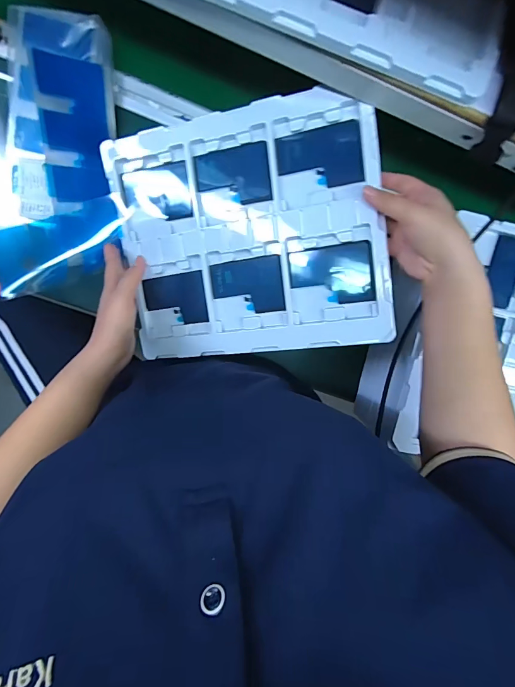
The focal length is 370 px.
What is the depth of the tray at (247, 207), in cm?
43.4
